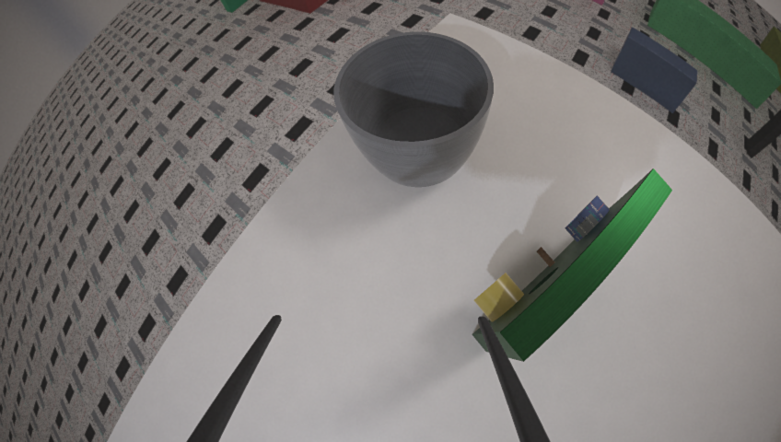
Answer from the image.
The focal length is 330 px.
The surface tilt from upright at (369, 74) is 5°.
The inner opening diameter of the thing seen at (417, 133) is 12.8 centimetres.
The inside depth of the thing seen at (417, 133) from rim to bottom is 9.8 centimetres.
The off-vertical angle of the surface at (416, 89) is 13°.
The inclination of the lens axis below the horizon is 69°.
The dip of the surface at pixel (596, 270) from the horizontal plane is 0°.
